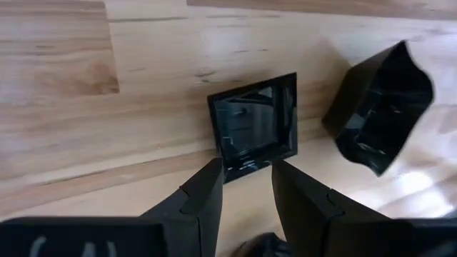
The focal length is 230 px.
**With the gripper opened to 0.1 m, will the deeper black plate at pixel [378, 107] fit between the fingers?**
Yes

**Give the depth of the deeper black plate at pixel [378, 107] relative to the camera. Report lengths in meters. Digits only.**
0.207

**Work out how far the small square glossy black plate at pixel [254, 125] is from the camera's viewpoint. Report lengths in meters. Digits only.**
0.156

